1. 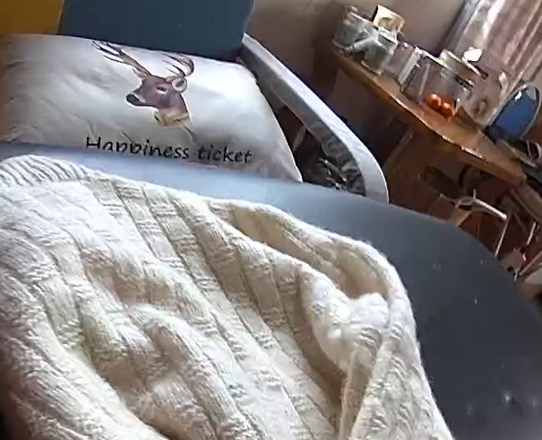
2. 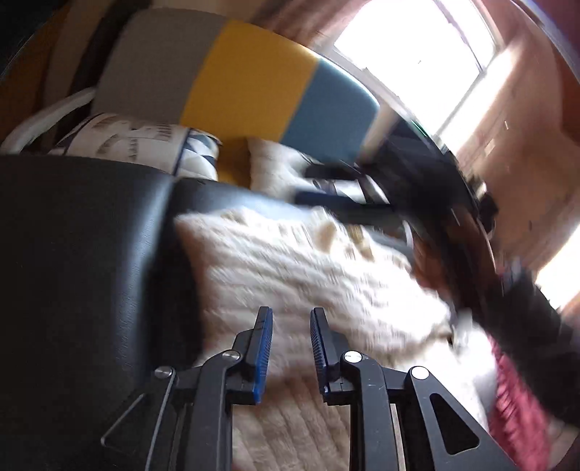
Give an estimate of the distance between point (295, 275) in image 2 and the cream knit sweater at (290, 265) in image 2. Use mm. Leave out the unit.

11

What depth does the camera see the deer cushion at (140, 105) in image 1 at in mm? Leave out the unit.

748

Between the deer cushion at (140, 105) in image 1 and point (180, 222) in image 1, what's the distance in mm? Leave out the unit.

436

